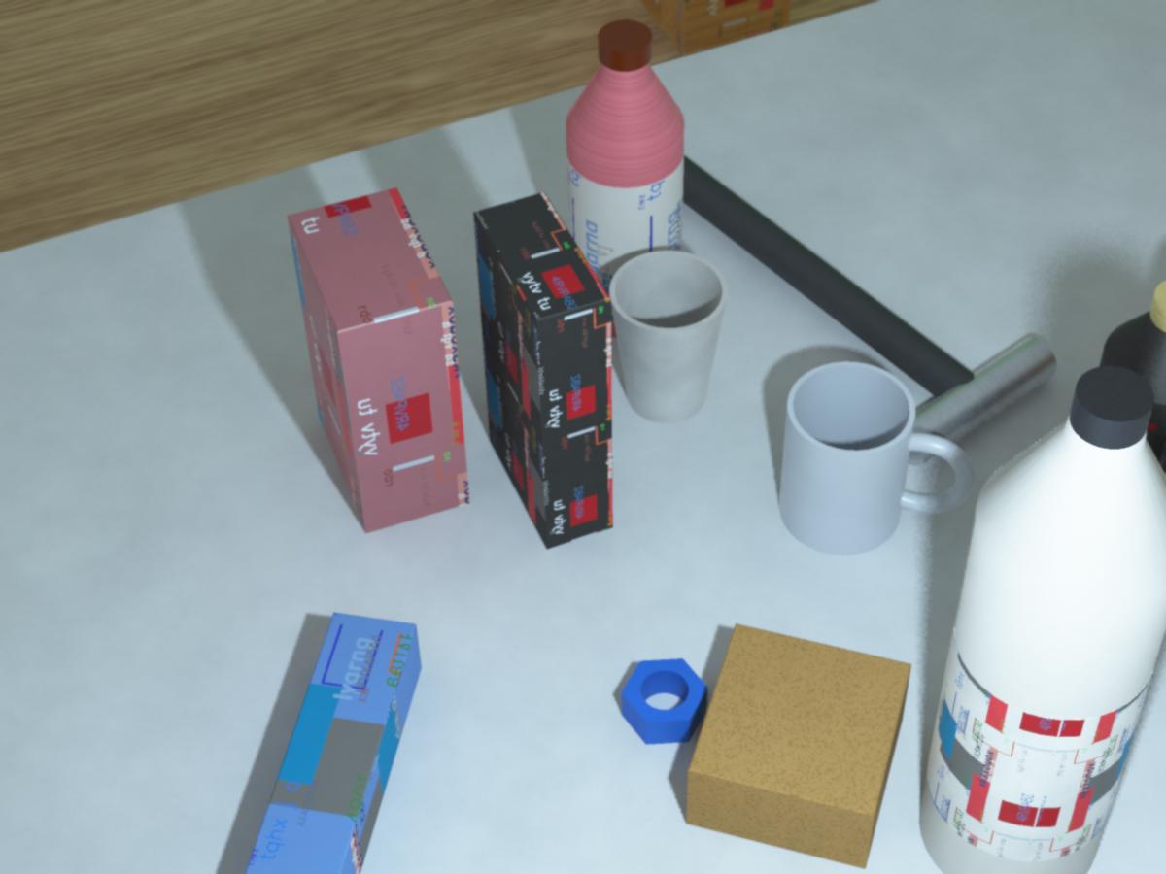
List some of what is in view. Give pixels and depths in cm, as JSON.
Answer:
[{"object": "bottle", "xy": [624, 156], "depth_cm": 117.8}, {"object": "box", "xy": [546, 367], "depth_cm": 106.5}]

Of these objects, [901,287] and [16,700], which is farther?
[901,287]

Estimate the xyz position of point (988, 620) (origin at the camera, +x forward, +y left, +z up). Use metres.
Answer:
(0.884, -0.170, -0.077)

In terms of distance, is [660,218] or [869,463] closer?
[869,463]

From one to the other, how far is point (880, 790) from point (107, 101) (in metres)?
1.779

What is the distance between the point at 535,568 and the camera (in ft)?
3.809

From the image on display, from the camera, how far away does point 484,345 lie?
3.814ft

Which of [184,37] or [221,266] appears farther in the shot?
[184,37]

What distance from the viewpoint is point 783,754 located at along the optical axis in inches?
40.06

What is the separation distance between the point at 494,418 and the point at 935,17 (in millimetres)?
511

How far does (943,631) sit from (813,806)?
16.5 centimetres

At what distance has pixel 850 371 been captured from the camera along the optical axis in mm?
1149

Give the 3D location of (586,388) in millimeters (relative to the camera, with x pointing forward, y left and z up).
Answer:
(1088, -2, 25)

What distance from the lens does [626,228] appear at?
1215 millimetres

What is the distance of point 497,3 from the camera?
2.655 metres

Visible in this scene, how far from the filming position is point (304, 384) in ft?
4.132

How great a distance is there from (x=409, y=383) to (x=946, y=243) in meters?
0.405

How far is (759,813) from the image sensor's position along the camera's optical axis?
1022mm
